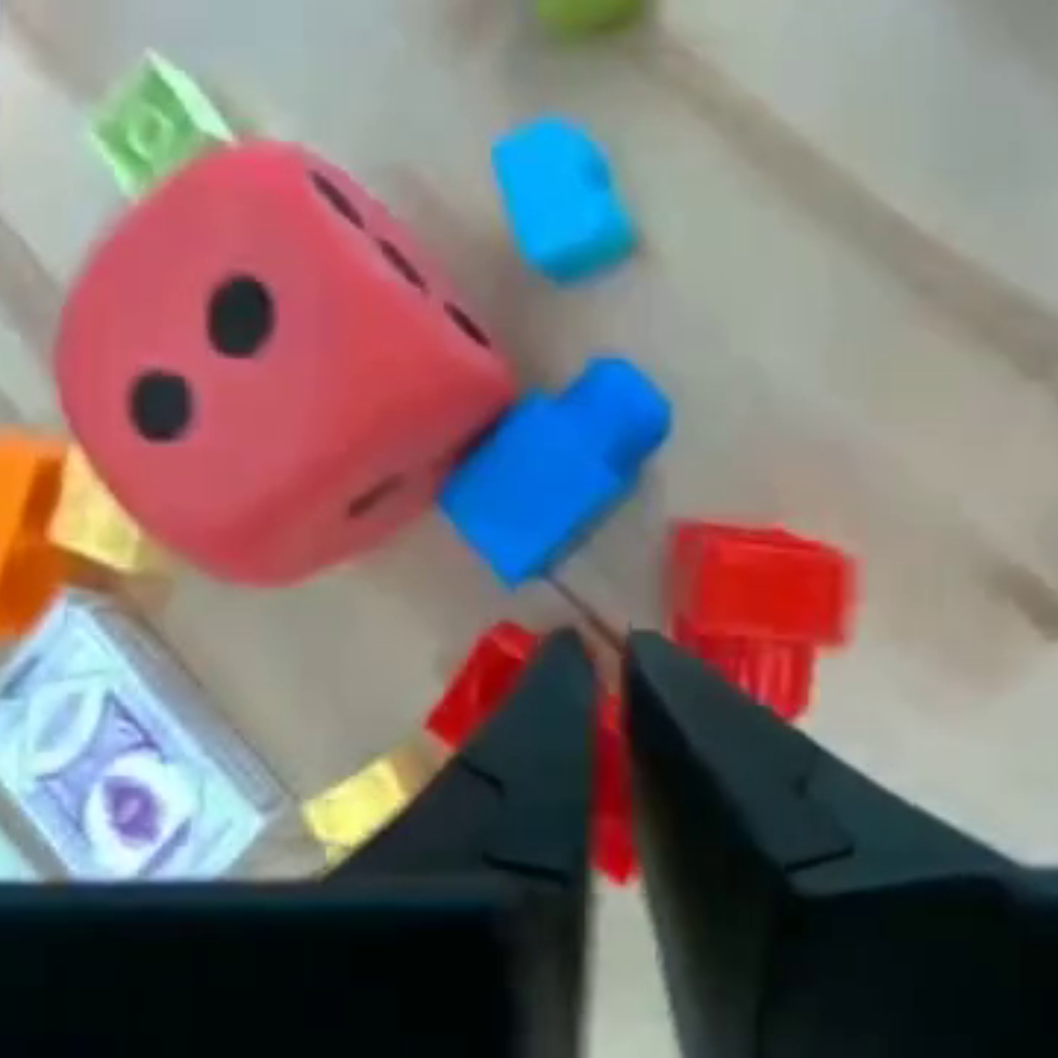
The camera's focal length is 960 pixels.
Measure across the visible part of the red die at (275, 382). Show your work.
True size ≈ 10.1 cm
Opposite edges: (136, 207), (395, 531)
Size in the image = √((395 - 136)² + (531 - 207)²) = 415 px
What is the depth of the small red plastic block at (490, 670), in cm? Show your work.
True size ≈ 3.5 cm
Opposite edges: (444, 742), (519, 626)
Size in the image = √((519 - 444)² + (742 - 626)²) = 138 px
Depth = focal length × true size / size in the image = 960 × 3.5 / 138 = 24.3 cm
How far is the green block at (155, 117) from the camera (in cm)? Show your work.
True size ≈ 3.5 cm
Opposite edges: (100, 153), (197, 91)
Size in the image = √((197 - 100)² + (153 - 91)²) = 115 px
Depth = focal length × true size / size in the image = 960 × 3.5 / 115 = 29.2 cm
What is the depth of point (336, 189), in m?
0.23
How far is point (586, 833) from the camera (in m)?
0.07
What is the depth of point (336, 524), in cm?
23.2
